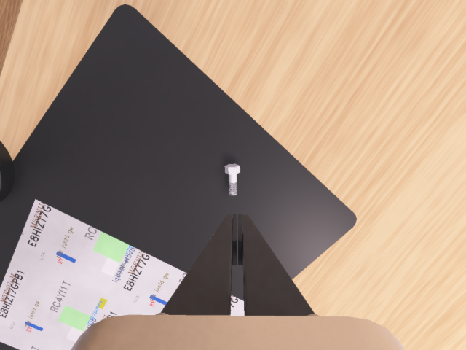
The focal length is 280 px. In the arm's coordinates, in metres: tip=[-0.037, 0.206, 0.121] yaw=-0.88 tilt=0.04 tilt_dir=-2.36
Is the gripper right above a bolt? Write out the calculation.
Bolt: at (232, 177)
Going straight down, the gripper lands at: (237, 168)
Error right in the image ≈ -0.003 m
Error up in the image ≈ -0.009 m
Image right, in the arm's axes = (cos(yaw), sin(yaw)) = (cos(-0.88), sin(-0.88)) = (0.637, -0.771)
Image up, in the arm's axes = (-sin(yaw), cos(yaw)) = (0.771, 0.637)
Move = error right * image right + error up * image up = -0.003 * (0.637, -0.771) + (-0.009) * (0.771, 0.637) = (-0.009, -0.003) m
Target = tip + move = (-0.037, 0.206) + (-0.009, -0.003) = (-0.046, 0.203) m
Distance to move = sqrt((-0.009)^2 + (-0.003)^2) = 0.009 m
Lined up (within 0.02 m)? 0.009 < 0.02, so yes
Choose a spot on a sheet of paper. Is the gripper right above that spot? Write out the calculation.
Sheet of paper: at (77, 282)
Going straight down, the gripper lands at: (237, 168)
Error right in the image ≈ -0.183 m
Error up in the image ≈ -0.138 m
Image right, in the arm's axes = (cos(yaw), sin(yaw)) = (cos(-0.88), sin(-0.88)) = (0.637, -0.771)
Image up, in the arm's axes = (-sin(yaw), cos(yaw)) = (0.771, 0.637)
Move = error right * image right + error up * image up = -0.183 * (0.637, -0.771) + (-0.138) * (0.771, 0.637) = (-0.223, 0.053) m
Target = tip + move = (-0.037, 0.206) + (-0.223, 0.053) = (-0.260, 0.259) m
Distance to move = sqrt((-0.223)^2 + 0.053^2) = 0.229 m
Lined up (within 0.02 m)? 0.229 >= 0.02, so no
